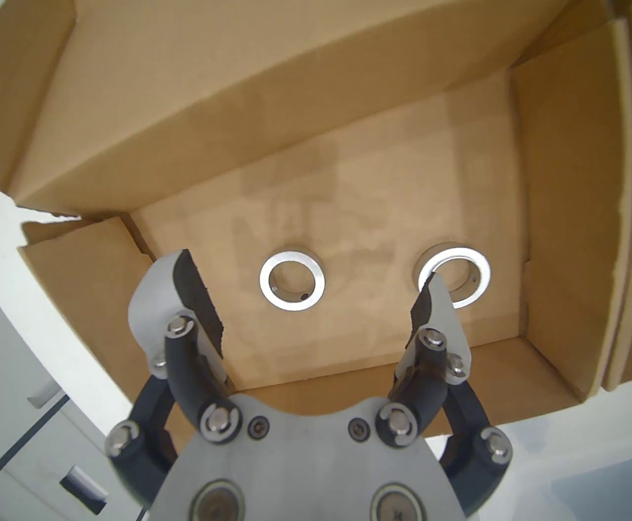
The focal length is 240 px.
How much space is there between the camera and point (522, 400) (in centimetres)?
15.9

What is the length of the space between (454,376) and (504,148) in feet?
0.497

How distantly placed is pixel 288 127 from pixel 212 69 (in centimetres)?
4.9

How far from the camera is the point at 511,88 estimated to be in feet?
0.448

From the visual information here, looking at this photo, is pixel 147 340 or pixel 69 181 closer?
pixel 147 340

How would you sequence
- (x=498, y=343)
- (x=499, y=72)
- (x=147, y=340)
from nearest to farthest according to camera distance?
(x=147, y=340) < (x=499, y=72) < (x=498, y=343)

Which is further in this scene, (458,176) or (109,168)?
(458,176)

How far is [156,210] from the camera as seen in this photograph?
7.07 inches

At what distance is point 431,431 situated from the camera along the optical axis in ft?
0.540

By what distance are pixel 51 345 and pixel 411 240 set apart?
38.6cm

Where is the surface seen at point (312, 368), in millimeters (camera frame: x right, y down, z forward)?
(-4, 103, 224)

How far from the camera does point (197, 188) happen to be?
17.2 cm

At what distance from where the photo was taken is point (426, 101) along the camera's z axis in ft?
0.474

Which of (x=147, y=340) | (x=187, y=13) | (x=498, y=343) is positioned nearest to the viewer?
(x=147, y=340)

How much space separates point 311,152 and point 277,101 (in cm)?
4.9

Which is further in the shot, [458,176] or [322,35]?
[458,176]

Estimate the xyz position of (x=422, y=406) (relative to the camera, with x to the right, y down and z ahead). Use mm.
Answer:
(30, 42, 66)

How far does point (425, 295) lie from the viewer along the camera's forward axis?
113mm

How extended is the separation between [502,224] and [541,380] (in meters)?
0.119

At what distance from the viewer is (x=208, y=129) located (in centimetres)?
11.7

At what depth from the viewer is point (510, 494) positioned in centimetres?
30.0

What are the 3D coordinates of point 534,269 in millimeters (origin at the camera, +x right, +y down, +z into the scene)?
(159, 7, 169)

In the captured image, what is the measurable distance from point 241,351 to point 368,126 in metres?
0.215
